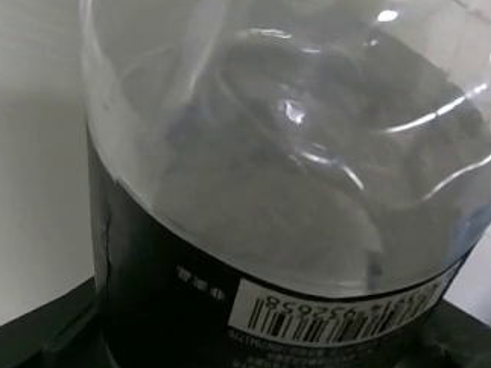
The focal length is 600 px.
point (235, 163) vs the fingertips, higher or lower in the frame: Higher.
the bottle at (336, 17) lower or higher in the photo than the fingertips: Higher.
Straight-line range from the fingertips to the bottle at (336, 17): 64 millimeters.
